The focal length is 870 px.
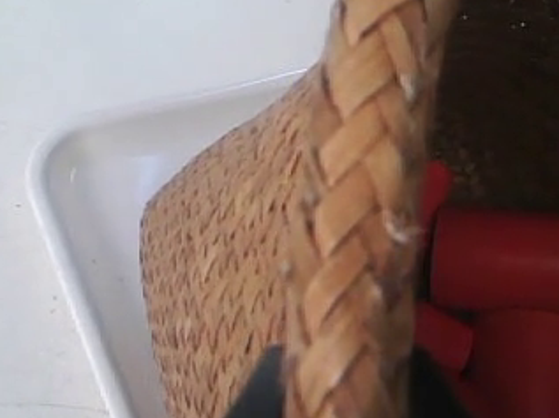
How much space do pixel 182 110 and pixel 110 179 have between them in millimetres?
49

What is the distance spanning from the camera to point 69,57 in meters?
0.397

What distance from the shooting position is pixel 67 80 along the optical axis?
0.391 meters

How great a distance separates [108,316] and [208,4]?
175mm

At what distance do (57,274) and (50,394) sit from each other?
4.7 centimetres

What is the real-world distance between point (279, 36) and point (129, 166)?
11.5cm

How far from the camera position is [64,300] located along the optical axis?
34.5cm

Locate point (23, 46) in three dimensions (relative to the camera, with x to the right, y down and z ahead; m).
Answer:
(-0.113, -0.072, 0.392)

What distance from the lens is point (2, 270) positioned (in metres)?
0.342

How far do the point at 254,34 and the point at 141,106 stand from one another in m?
0.081

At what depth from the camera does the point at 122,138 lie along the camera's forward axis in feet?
1.240

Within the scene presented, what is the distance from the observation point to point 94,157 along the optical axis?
0.370 metres

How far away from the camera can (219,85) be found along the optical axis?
0.413 m

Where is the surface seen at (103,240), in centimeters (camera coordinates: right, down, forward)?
(-7.1, 1.3, 35.5)

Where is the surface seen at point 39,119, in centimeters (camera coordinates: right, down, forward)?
(-10.2, -3.9, 37.7)

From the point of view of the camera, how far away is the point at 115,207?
0.364 meters

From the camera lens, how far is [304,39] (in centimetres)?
44.5
